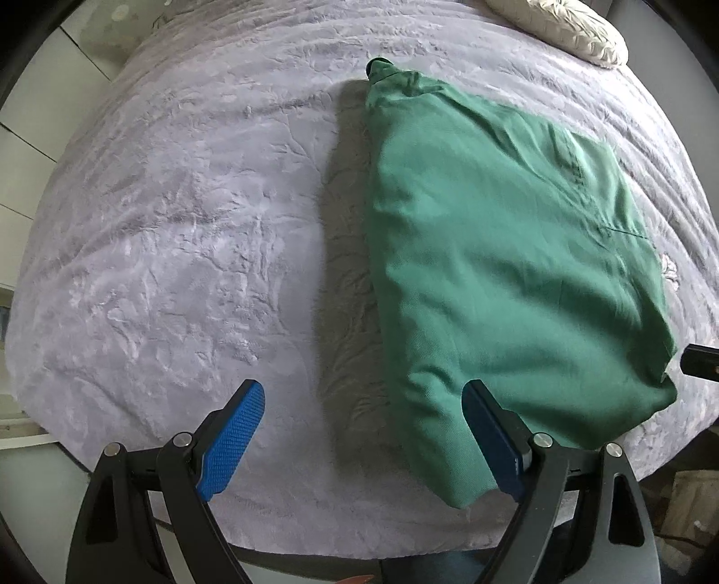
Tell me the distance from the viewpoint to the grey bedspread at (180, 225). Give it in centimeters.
23.8
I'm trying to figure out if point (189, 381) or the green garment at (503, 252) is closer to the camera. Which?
green garment at (503, 252)
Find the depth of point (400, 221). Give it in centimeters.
17.0
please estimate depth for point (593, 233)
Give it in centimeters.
16.1
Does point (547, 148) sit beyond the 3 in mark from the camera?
Yep.
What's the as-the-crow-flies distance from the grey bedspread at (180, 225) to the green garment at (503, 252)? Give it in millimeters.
296
